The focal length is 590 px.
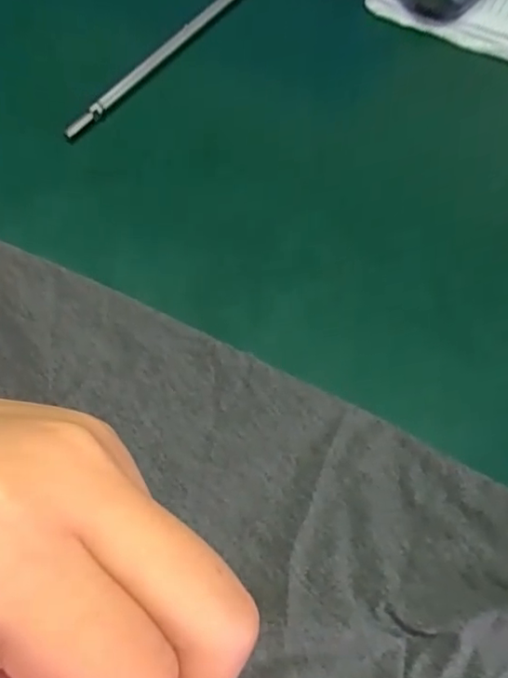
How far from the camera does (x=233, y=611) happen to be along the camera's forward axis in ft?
0.337

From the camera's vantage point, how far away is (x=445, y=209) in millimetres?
426

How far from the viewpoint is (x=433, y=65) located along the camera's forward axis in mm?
416

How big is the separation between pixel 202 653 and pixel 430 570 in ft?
0.506

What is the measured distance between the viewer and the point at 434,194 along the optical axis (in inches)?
16.97

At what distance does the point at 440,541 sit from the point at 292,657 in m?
0.074

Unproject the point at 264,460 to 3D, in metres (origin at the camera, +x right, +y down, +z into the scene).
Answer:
(0.003, 0.053, 0.243)

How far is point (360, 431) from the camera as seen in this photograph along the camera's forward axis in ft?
0.836

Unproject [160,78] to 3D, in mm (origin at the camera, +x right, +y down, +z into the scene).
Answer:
(-60, -149, 378)

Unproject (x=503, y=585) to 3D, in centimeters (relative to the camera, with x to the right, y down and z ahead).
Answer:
(9.2, 9.6, 22.4)

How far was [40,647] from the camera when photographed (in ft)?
0.272

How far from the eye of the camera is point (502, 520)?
0.240 metres

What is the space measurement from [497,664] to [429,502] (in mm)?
62

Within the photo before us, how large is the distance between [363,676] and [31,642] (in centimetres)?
16.1

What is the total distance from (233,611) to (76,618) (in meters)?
0.030

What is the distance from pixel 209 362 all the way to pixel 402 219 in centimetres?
23.7

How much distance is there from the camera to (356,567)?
224 millimetres

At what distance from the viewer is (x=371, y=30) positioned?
0.418 metres
